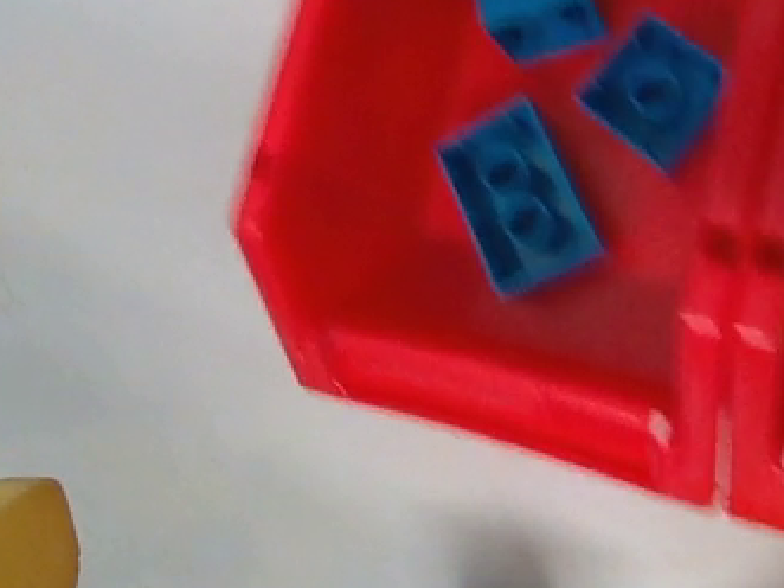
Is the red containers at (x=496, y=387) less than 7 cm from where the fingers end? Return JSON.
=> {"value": false}
